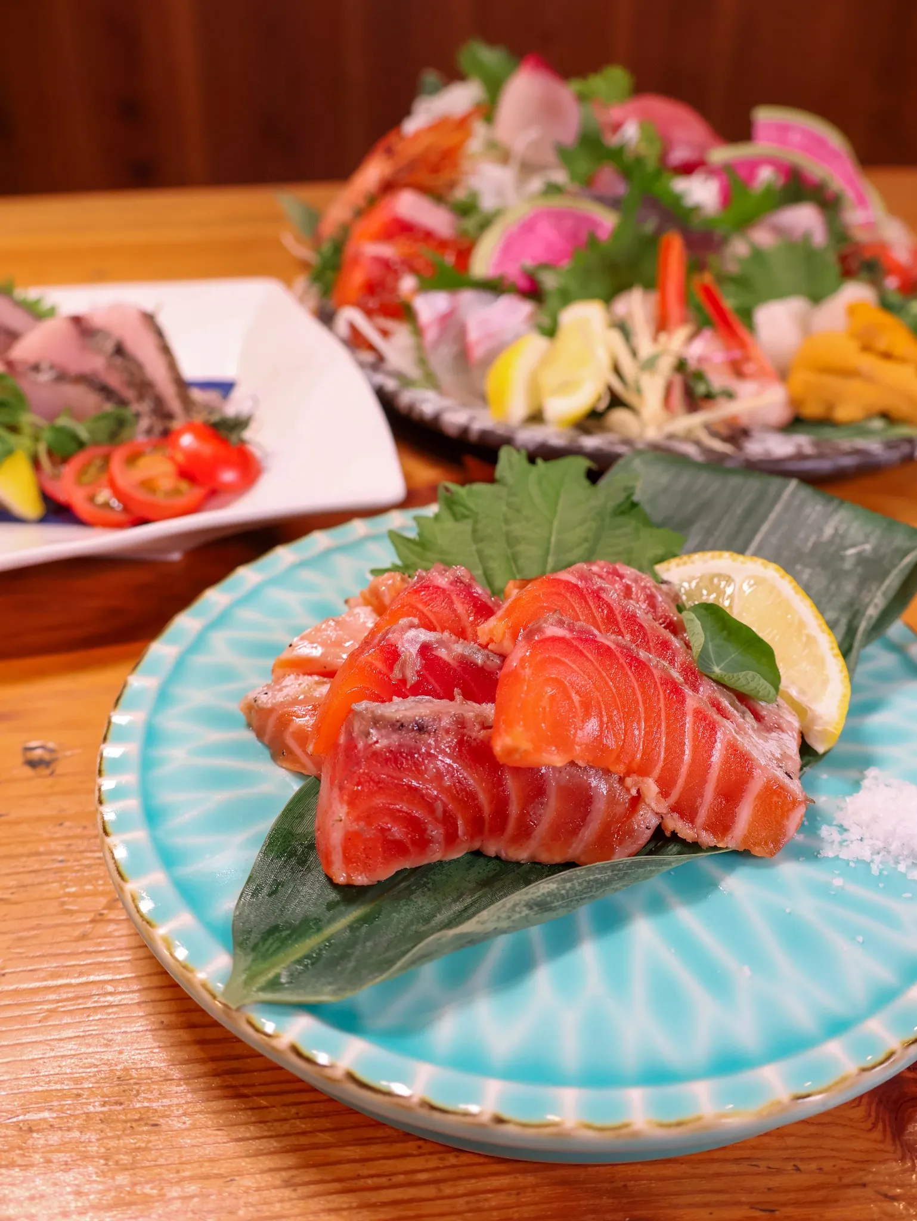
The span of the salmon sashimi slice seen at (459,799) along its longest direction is 68 millimeters.
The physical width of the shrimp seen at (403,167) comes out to 34 millimeters.
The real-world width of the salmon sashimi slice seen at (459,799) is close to 32 millimeters.
